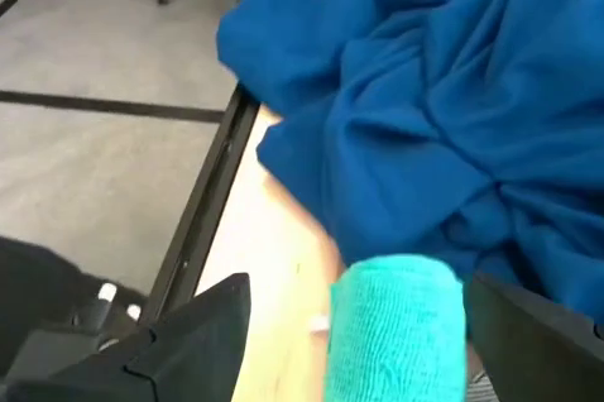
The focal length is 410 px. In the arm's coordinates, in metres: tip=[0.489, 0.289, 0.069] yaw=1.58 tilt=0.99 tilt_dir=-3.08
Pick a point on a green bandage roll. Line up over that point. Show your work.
Green bandage roll: pixel (397, 335)
Spot straight below the gripper: (369, 340)
Gap right in the picture ≈ 0.009 m
Gap up in the picture ≈ 0.001 m
Picture right, in the arm's axes = (cos(yaw), sin(yaw)) = (cos(1.58), sin(1.58)) = (-0.009, 1.000)
Picture up, in the arm's axes = (-sin(yaw), cos(yaw)) = (-1.000, -0.009)
Move = gap right · picture right + gap up · picture up = 0.009 · (-0.009, 1.000) + 0.001 · (-1.000, -0.009) = (-0.001, 0.009) m
New position = tip + move = (0.489, 0.289) + (-0.001, 0.009) = (0.488, 0.298) m
Length of the move = √((-0.001)² + 0.009²) = 0.009 m
Lined up before moving (within 0.02 m)? 0.009 < 0.02, so yes
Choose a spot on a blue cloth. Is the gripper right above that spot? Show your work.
Blue cloth: pixel (521, 140)
Spot straight below the gripper: (369, 340)
Gap right in the picture ≈ 0.076 m
Gap up in the picture ≈ 0.098 m
Picture right, in the arm's axes = (cos(yaw), sin(yaw)) = (cos(1.58), sin(1.58)) = (-0.009, 1.000)
Picture up, in the arm's axes = (-sin(yaw), cos(yaw)) = (-1.000, -0.009)
Move = gap right · picture right + gap up · picture up = 0.076 · (-0.009, 1.000) + 0.098 · (-1.000, -0.009) = (-0.099, 0.075) m
New position = tip + move = (0.489, 0.289) + (-0.099, 0.075) = (0.390, 0.364) m
Length of the move = √((-0.099)² + 0.075²) = 0.124 m
Lined up (within 0.02 m)? 0.124 ≥ 0.02, so no
